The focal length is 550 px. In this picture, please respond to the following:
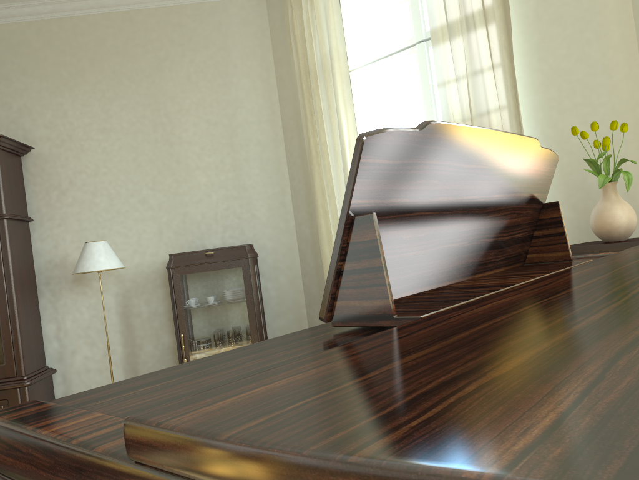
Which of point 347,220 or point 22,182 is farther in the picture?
point 22,182

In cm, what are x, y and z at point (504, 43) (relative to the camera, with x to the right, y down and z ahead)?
(109, -116, 326)

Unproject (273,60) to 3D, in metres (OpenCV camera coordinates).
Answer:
(-0.39, -1.53, 4.74)

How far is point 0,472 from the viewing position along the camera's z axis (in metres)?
0.49

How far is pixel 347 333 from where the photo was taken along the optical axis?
739mm

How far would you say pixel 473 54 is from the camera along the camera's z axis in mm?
3340

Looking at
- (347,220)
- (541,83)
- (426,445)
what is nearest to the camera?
(426,445)

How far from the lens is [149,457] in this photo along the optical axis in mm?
311

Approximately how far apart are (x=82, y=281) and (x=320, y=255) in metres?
2.01

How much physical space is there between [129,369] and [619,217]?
3.80 m

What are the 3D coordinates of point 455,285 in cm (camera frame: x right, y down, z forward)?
(25, 8, 102)

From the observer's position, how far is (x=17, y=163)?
14.5 ft

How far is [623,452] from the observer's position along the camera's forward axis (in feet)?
0.63

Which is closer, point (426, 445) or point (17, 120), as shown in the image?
point (426, 445)

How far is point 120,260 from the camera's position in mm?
4227

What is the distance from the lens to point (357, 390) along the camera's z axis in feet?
1.05

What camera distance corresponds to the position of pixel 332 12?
4.05 meters

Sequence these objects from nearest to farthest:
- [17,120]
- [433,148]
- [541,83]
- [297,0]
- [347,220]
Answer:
[347,220], [433,148], [541,83], [297,0], [17,120]

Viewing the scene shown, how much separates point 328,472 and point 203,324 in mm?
4024

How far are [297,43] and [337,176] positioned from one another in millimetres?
1110

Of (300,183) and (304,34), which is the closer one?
(304,34)

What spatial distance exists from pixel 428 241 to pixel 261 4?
14.4 ft

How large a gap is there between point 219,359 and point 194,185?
4165 millimetres
